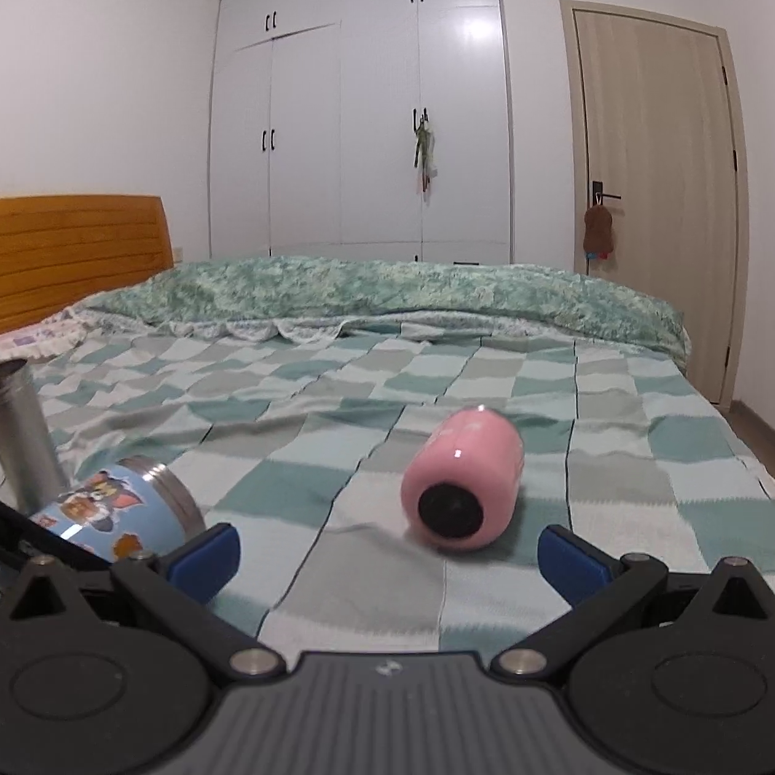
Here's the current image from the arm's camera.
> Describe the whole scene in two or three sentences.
The view is of a bedroom, with a green, grey and white checked bedspread in front and a rumpled green cover across the far side of the bed. A pink container lies on its side near the middle, with a light blue cartoon-decorated container and a metallic cylinder to the left. Behind the bed are white wardrobe doors and a closed light wood door, and a wooden headboard stands at the left.
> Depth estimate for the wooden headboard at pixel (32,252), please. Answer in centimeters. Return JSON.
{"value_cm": 128.8}
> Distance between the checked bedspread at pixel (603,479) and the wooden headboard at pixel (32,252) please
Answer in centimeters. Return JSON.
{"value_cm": 198.0}
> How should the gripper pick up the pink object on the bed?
Grip it gently around its rounded sides.
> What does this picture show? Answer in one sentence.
A black gripper with blue pads faces a checked bed where a pink cup-like container, a light blue cartoon-decorated container and a metallic cylinder can be seen.
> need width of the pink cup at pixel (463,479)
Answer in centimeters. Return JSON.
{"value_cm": 8.1}
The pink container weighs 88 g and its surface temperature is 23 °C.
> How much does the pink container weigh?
88 g
